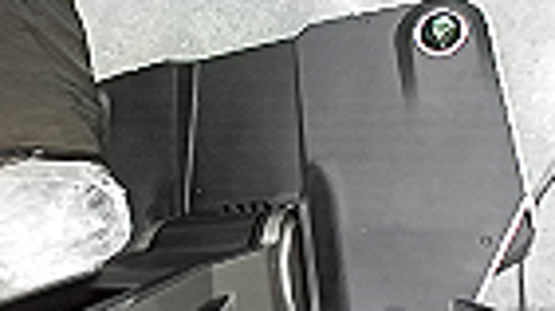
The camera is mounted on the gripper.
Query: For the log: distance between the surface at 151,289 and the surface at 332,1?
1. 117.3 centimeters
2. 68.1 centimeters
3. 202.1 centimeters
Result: 2
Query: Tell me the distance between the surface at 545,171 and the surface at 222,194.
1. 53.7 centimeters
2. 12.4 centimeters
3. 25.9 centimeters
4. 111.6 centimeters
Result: 1
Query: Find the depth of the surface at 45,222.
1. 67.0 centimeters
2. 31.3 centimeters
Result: 2
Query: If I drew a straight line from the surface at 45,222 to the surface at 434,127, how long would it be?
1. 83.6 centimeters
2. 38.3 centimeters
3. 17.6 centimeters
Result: 2
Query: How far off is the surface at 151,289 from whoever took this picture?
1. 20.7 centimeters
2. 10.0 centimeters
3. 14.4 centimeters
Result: 1
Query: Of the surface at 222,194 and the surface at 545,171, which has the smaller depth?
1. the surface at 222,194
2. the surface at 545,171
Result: 1
